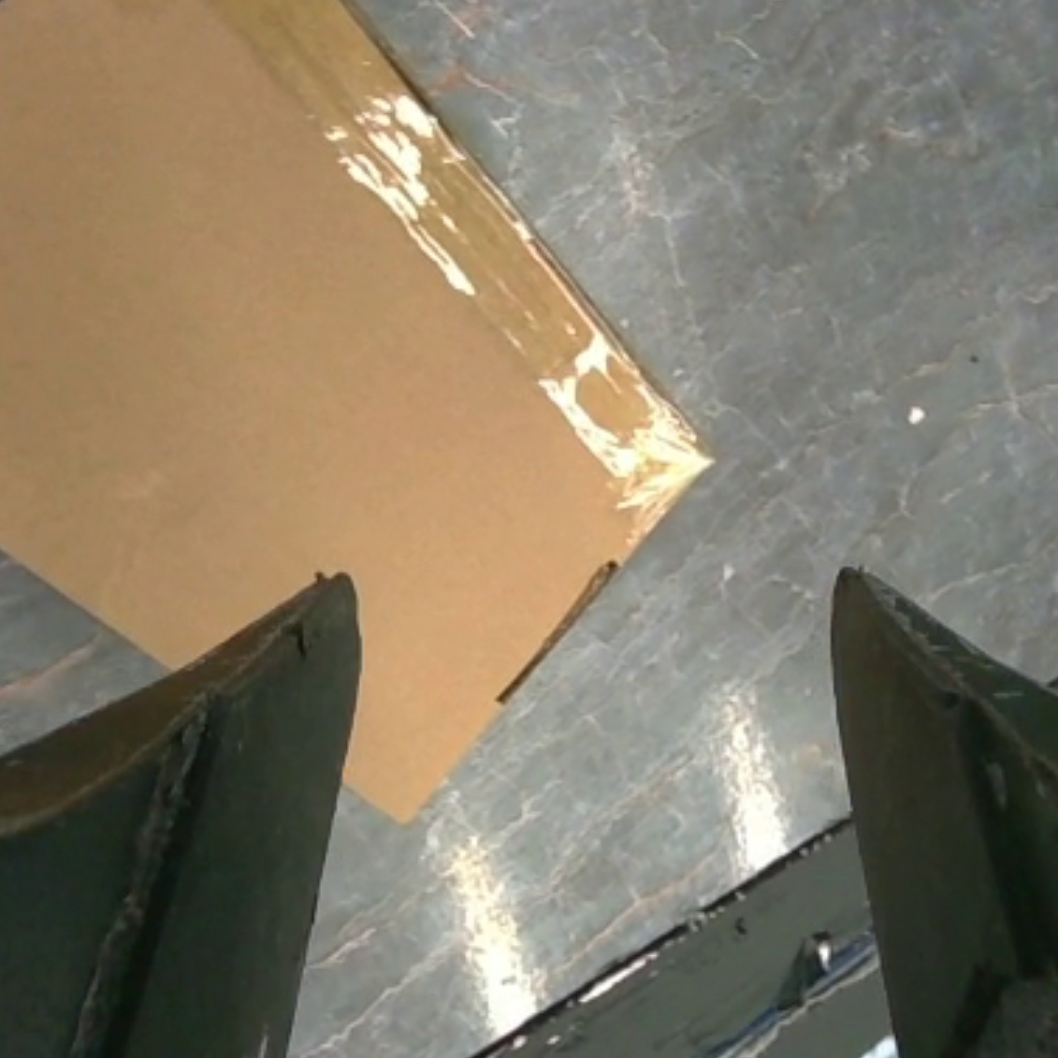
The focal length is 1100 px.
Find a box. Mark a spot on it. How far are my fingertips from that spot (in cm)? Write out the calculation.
Where the fingertips would meet: pixel (589, 598), depth ≈ 14.9 cm
Box: pixel (136, 268), depth ≈ 22.6 cm
Ahead = object depth - fingertip depth = 22.6 - 14.9 = 7.7 cm
Right of the fingertips ≈ -9.5 cm
Down from the fingertips ≈ -5.8 cm
Straight-line distance = √(ahead² + right² + down²) = √(7.7² + (-9.5)² + (-5.8)²) = 13.5 cm
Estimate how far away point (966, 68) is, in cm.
39.0
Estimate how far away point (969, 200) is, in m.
0.40
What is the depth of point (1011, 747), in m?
0.09
